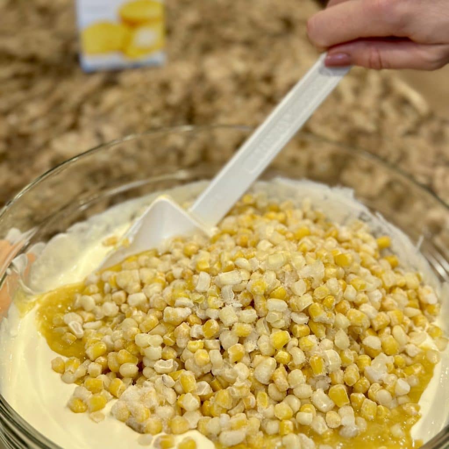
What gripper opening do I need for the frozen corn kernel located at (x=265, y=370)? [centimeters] 0.8 centimeters
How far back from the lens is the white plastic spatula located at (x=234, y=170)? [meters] 0.458 meters
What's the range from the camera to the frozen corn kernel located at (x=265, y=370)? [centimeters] 38.0 centimeters
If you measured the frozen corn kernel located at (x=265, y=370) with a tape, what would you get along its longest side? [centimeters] 1.3 centimeters
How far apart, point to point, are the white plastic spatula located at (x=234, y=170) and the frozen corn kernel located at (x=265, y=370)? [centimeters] 12.6 centimeters
